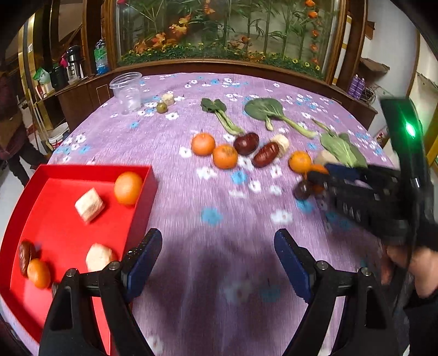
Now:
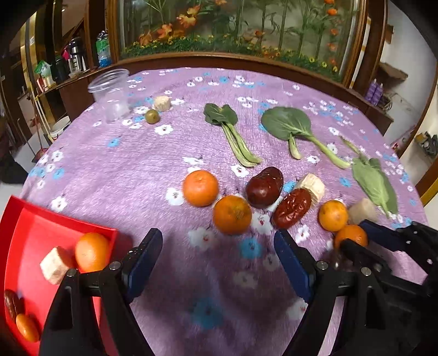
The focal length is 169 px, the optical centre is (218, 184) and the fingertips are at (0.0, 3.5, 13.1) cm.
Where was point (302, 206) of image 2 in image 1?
[272, 149]
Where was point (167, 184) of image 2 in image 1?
[180, 145]
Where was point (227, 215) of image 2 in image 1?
[221, 153]
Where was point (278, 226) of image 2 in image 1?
[257, 165]
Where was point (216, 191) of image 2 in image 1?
[214, 145]
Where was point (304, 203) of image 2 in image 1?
[273, 147]
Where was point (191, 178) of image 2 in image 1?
[197, 136]
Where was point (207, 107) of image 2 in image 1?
[203, 100]
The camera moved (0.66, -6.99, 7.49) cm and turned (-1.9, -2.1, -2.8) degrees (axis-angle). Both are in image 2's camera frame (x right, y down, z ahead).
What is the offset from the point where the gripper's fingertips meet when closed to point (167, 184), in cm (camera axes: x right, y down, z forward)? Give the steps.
Match in image 1: (180, 145)
Lens distortion: small
Without the rotation = (180, 145) rotated by (1.9, 2.1, 2.8) degrees = (188, 138)
Disparity in y = 138 - 184 = -46 px
Pixels from centre = 138 - 184 = -46 px
Depth = (focal length * move down - pixels from centre * move ahead) / disparity = (169 * (-6.99) - (-46) * 7.49) / (-46) = (-1181.31 - (-344.54)) / (-46) = -836.77 / (-46) = 18.2 cm
Right of the camera: about -5.7 cm
Down from the camera: about 0.0 cm
Offset = (right, down, depth) - fingertips = (-5.7, 0.0, 18.2) - (0.0, 3.5, 13.1) = (-5.7, -3.5, 5.1) cm
Would the fingertips close on that exact spot? no
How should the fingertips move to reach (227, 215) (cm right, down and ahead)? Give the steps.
Match in image 1: (221, 153)
Lens distortion: small
Without the rotation = (221, 153) rotated by (1.9, 2.1, 2.8) degrees = (229, 147)
Disparity in y = 147 - 215 = -68 px
Pixels from centre = 147 - 184 = -37 px
Depth = (focal length * move down - pixels from centre * move ahead) / disparity = (169 * (-6.99) - (-37) * 7.49) / (-68) = (-1181.31 - (-277.13)) / (-68) = -904.18 / (-68) = 13.3 cm
Right of the camera = (x - centre x) * depth / focal length = (227 - 218) * 13.3 / 169 = 0.7 cm
Down from the camera = (y - centre y) * depth / focal length = (215 - 184) * 13.3 / 169 = 2.4 cm
Offset = (right, down, depth) - fingertips = (0.7, 2.4, 13.3) - (0.0, 3.5, 13.1) = (0.7, -1.1, 0.2) cm
Would the fingertips close on that exact spot? maybe
